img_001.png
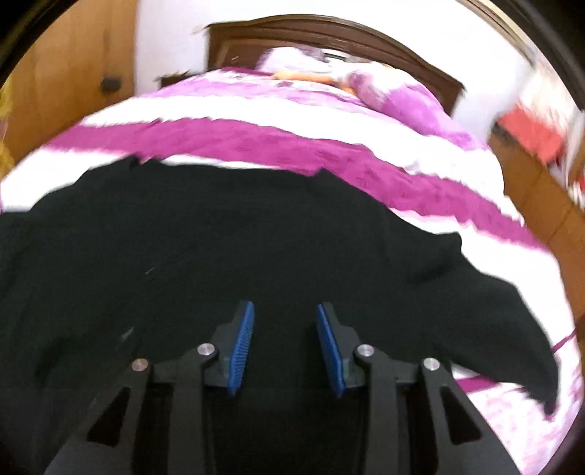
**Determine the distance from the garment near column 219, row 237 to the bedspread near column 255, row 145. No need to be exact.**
19 cm

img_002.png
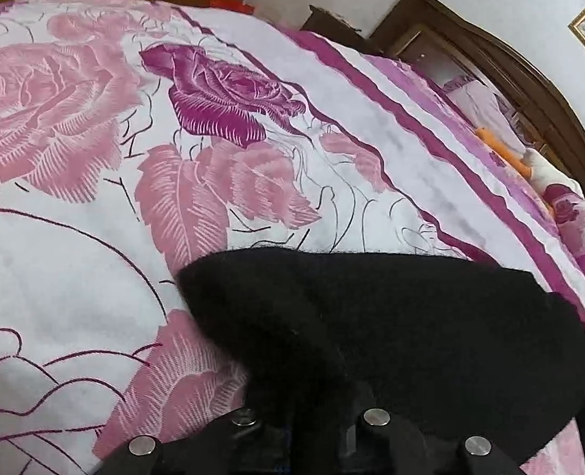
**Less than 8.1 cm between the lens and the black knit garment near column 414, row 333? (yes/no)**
No

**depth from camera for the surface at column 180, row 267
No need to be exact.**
10 cm

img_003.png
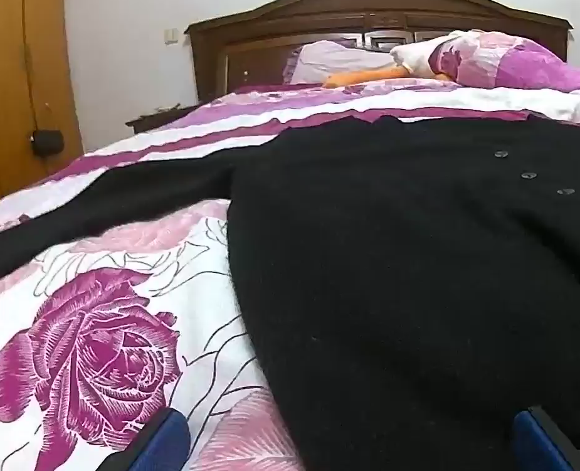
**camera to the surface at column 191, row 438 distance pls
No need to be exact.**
9 cm

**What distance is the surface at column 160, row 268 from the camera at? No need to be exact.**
16 cm

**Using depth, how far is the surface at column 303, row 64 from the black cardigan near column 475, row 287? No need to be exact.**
196 cm

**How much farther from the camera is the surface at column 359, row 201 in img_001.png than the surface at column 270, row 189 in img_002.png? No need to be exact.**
8 cm

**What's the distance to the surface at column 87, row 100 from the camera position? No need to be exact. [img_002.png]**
11 cm

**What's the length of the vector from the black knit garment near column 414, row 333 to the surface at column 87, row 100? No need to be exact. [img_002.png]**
17 cm

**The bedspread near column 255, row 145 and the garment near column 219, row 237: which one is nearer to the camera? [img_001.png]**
The garment

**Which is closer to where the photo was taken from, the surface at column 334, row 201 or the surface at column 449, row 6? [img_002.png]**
The surface at column 334, row 201

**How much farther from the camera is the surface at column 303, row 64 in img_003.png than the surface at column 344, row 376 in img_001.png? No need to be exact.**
178 cm

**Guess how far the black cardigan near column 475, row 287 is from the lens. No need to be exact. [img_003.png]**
11 cm

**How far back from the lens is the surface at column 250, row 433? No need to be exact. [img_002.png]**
7 cm

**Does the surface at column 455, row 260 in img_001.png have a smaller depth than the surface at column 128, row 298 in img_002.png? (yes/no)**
No

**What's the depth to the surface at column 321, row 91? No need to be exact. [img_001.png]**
80 cm

